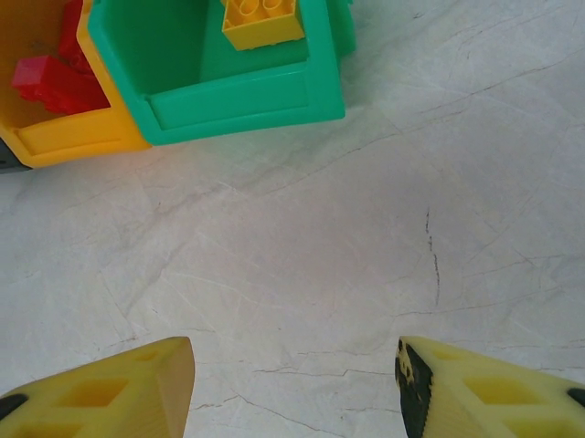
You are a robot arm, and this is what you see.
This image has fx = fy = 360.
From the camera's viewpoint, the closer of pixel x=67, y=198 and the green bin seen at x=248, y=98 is the green bin seen at x=248, y=98.
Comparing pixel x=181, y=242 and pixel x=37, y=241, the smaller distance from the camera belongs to pixel x=181, y=242.
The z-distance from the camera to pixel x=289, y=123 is 0.18 m.
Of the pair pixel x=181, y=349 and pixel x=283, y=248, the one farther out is pixel x=283, y=248.
